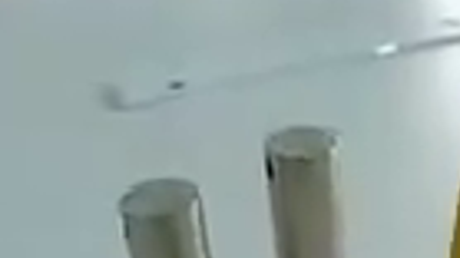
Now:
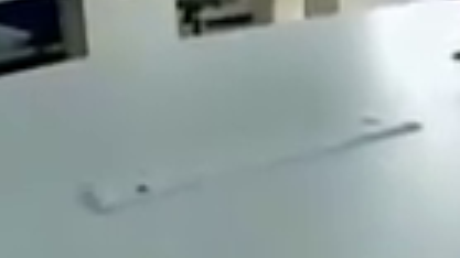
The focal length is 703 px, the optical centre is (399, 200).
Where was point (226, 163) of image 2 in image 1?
[278, 60]
